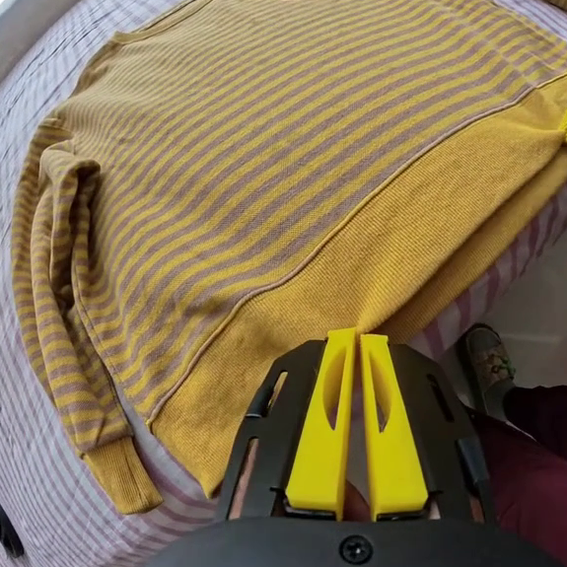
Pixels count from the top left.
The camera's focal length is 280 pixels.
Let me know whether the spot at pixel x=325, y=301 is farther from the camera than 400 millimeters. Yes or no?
no
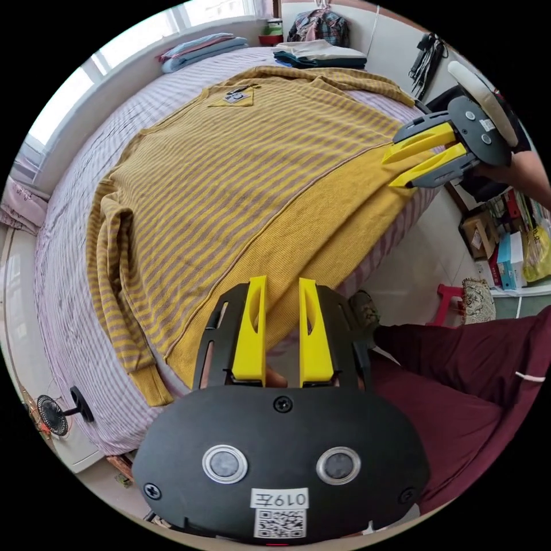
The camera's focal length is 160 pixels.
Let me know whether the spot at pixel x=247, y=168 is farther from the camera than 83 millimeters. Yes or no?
yes
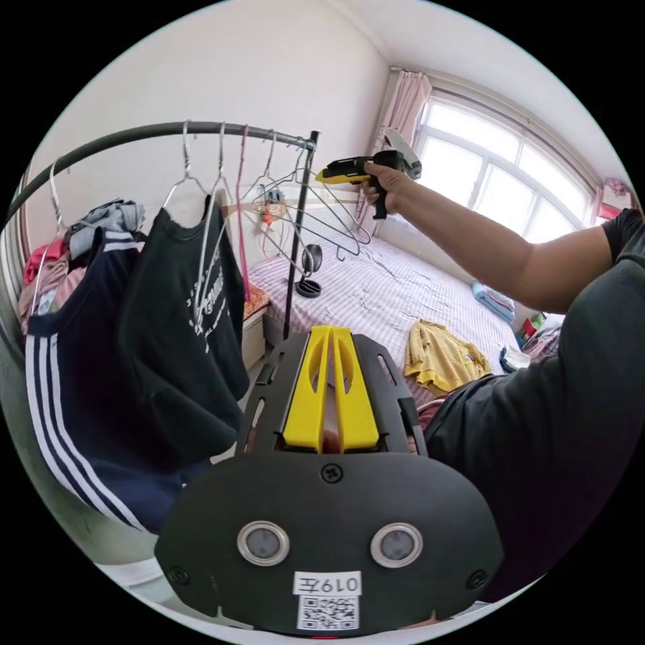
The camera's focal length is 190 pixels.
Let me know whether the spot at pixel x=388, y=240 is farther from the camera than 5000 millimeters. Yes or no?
no
